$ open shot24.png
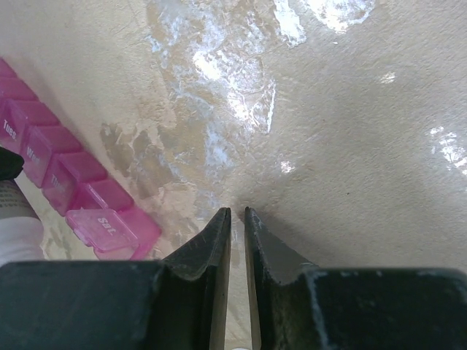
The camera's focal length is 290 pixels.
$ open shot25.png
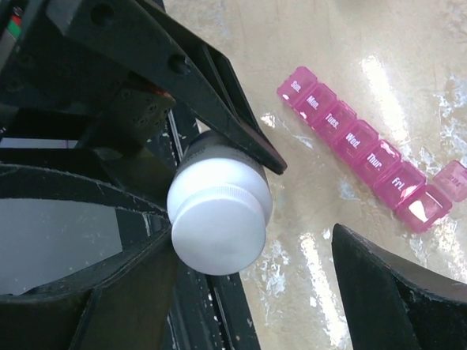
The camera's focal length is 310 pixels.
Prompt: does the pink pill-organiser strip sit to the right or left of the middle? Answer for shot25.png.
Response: right

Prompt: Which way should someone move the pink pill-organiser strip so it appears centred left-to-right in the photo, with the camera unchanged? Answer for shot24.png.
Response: right

